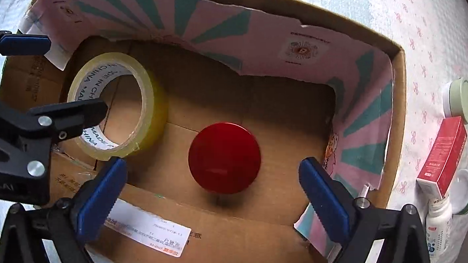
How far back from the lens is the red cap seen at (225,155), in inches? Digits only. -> 5.3
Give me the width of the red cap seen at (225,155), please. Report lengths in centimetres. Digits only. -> 5.0
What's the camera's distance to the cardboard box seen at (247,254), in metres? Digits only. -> 0.107
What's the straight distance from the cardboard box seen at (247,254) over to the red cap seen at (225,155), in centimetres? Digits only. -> 7.4
